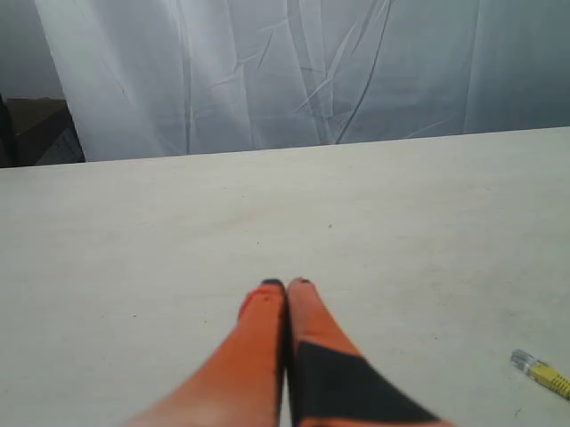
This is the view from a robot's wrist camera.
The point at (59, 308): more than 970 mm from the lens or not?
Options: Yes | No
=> No
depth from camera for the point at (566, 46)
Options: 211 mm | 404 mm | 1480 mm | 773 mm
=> 773 mm
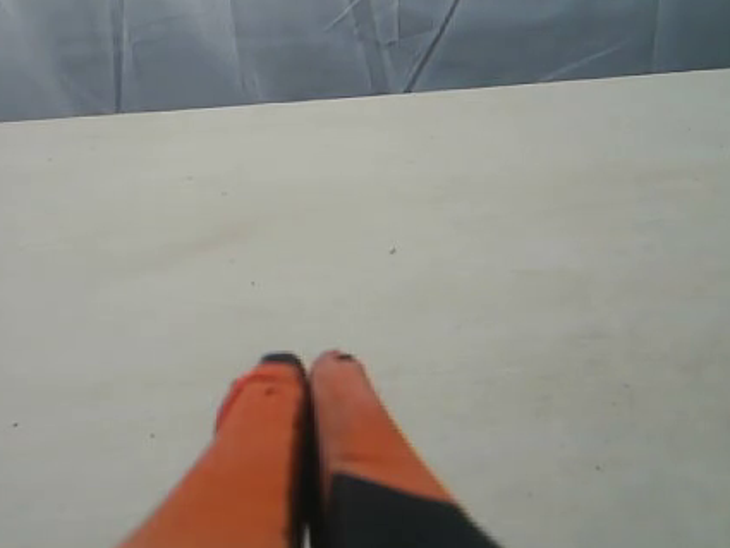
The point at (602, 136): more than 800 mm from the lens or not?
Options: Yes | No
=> No
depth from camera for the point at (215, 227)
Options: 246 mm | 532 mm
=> 532 mm
